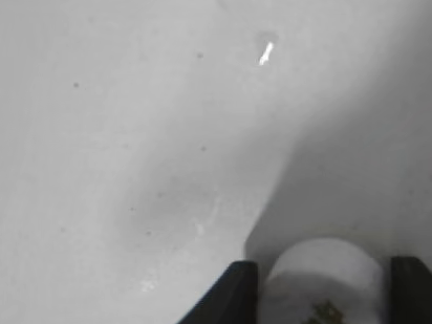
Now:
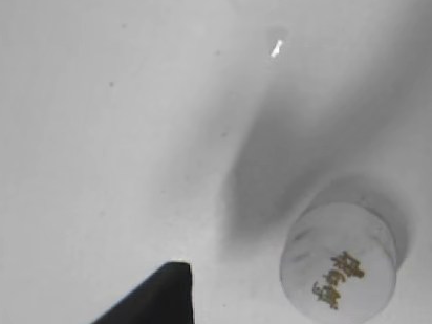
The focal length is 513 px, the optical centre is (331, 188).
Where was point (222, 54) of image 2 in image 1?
[200, 57]
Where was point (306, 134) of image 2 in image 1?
[293, 157]
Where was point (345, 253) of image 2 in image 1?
[328, 302]
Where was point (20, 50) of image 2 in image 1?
out of view
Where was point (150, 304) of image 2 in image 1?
on the gripper
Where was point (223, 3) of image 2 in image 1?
out of view
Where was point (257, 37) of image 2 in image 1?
[242, 41]
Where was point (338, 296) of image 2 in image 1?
out of view
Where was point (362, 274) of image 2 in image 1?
out of view
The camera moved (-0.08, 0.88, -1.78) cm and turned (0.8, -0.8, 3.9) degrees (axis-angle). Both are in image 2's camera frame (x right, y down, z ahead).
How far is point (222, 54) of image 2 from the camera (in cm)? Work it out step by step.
Match in image 1: (200, 57)
Lens distortion: small
With the camera's turn undone = (200, 57) rotated by (-0.8, 0.8, -3.9) degrees = (200, 74)
Shift in x = 200 - 222 = -22 px
Pixels from centre = 200 - 331 = -131 px
Depth = (focal length × move right - pixels from centre × move ahead) / shift = (513 × (-0.08) - (-131) × (-1.78)) / (-22) = (-41.04 - 233.18) / (-22) = -274.22 / (-22) = 12.5 cm
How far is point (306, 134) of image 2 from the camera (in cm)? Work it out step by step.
Match in image 1: (293, 157)
Lens distortion: small
With the camera's turn undone = (293, 157) rotated by (-0.8, 0.8, -3.9) degrees = (298, 167)
Shift in y = 167 - 134 = 33 px
Pixels from centre = 167 - 188 = -21 px
Depth = (focal length × move down - pixels from centre × move ahead) / shift = (513 × 0.88 - (-21) × (-1.78)) / 33 = (451.44 - 37.38) / 33 = 414.06 / 33 = 12.5 cm
